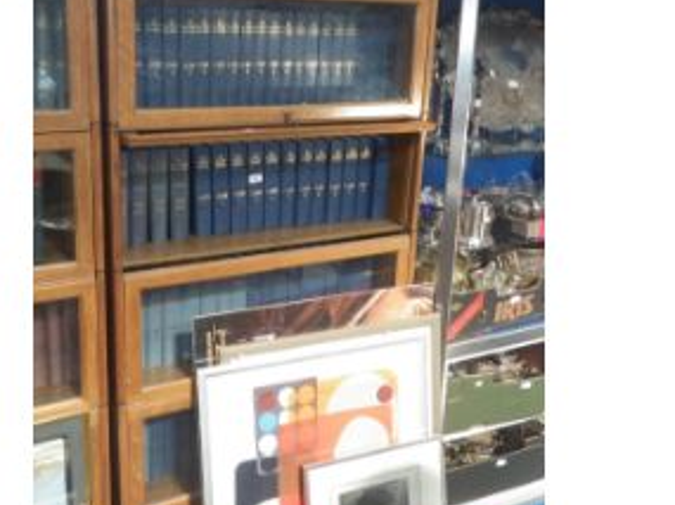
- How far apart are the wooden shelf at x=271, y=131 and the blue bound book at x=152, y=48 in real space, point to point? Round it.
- roughly 0.4 m
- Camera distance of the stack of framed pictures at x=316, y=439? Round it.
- The stack of framed pictures at x=316, y=439 sits about 2.6 m away.
